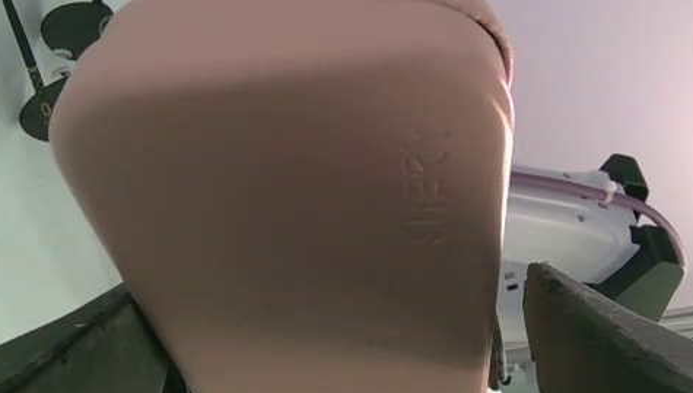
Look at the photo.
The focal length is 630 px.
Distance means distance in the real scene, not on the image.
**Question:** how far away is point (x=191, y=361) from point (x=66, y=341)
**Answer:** Roughly 0.041 m.

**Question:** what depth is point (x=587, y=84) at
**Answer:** Roughly 0.754 m.

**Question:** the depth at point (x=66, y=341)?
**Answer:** Roughly 0.096 m.

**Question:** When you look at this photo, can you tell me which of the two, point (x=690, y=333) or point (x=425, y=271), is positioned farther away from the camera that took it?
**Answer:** Point (x=690, y=333).

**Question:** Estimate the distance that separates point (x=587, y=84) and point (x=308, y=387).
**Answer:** Roughly 0.705 m.

